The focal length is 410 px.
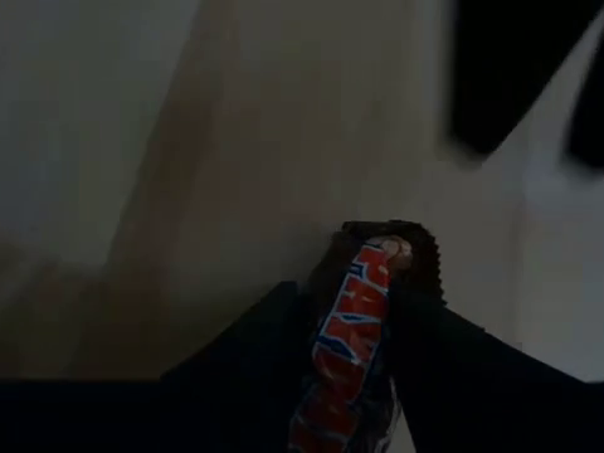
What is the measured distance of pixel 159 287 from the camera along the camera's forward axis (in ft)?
0.341

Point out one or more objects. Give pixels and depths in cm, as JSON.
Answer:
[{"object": "dark brown candy bar", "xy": [357, 320], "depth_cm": 9.3}]

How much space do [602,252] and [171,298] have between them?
0.179m

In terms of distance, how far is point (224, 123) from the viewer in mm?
119

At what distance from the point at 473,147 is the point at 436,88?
75 mm

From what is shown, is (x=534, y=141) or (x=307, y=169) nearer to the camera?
(x=307, y=169)

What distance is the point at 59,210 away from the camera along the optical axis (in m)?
0.098

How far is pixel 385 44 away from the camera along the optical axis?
14.9 cm

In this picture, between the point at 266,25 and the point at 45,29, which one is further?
the point at 266,25

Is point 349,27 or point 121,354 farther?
point 349,27

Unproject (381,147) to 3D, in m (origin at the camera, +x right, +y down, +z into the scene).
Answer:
(0.027, -0.027, 0.140)

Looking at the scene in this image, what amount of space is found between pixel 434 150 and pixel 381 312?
0.078 meters

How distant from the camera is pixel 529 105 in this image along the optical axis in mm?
82

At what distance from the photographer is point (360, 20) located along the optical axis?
0.147 metres

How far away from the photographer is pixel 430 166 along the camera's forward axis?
0.147 m

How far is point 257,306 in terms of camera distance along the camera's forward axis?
8.9 cm

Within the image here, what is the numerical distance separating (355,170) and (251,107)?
0.126ft

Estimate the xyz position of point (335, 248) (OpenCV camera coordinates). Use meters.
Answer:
(0.010, 0.006, 0.119)
